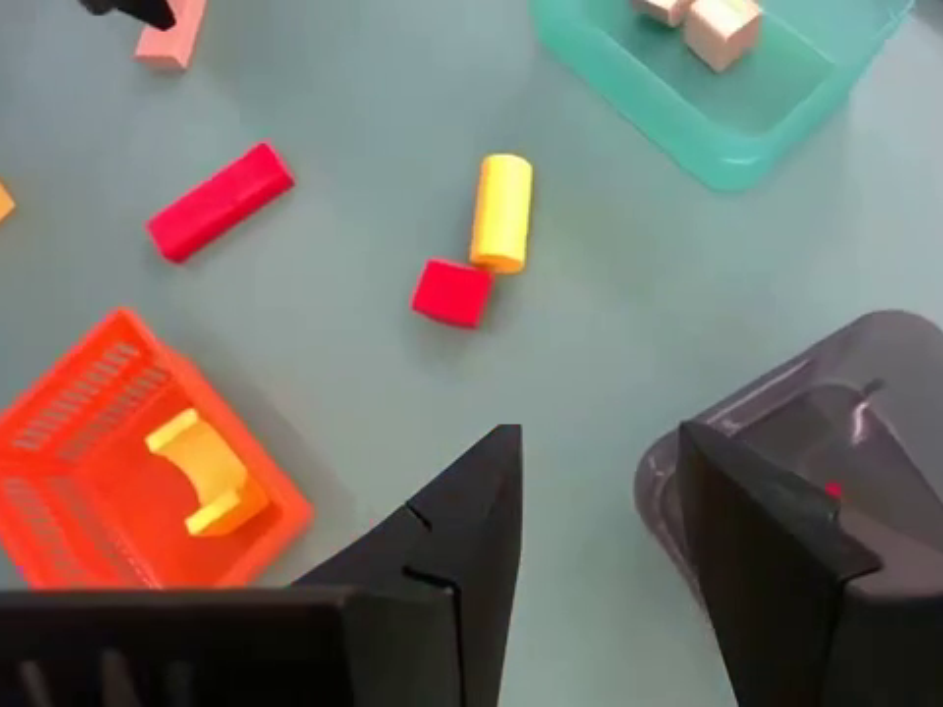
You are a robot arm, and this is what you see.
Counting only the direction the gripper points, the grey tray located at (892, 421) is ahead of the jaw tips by 0.187 m.
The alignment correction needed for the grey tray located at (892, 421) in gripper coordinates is 0.156 m right and 0.086 m down.
